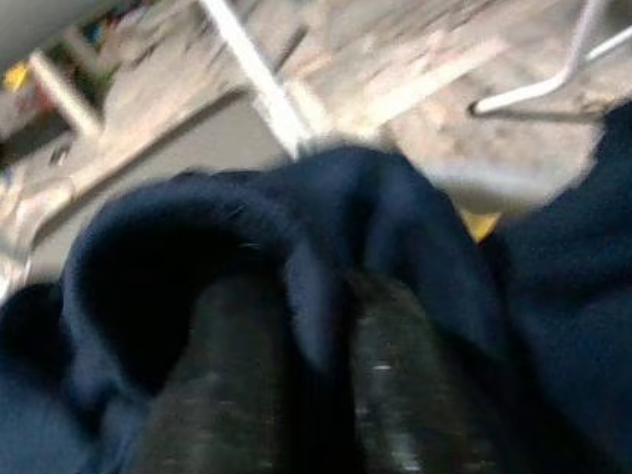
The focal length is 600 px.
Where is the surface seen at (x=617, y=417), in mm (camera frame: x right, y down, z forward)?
(46, 27, 94)

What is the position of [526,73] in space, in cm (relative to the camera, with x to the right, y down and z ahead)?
(38.2, -29.9, 113.9)

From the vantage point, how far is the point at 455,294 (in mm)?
99

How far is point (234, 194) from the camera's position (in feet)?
0.269

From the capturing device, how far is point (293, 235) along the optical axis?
0.261ft

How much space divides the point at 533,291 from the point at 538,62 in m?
1.149

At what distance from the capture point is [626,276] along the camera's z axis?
10.1 cm

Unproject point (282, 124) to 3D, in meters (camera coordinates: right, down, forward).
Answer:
(-0.039, -0.130, 0.700)

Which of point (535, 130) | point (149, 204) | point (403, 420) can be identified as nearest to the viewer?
point (403, 420)

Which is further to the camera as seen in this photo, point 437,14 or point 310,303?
point 437,14

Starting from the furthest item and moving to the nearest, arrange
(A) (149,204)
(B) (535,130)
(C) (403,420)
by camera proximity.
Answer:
(B) (535,130), (A) (149,204), (C) (403,420)

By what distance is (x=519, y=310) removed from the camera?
10.3 centimetres

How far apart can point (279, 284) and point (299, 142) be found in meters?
0.624

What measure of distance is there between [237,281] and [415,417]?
0.029 meters

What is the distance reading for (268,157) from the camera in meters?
0.661

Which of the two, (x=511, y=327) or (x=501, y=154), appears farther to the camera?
(x=501, y=154)

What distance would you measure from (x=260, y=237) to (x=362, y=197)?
1.35 inches

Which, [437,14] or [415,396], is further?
[437,14]

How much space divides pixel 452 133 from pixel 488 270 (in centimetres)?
106.0

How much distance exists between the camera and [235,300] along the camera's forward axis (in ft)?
0.242

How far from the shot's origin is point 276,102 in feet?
2.313

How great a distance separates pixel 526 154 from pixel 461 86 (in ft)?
0.771

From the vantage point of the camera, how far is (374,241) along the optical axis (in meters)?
0.107
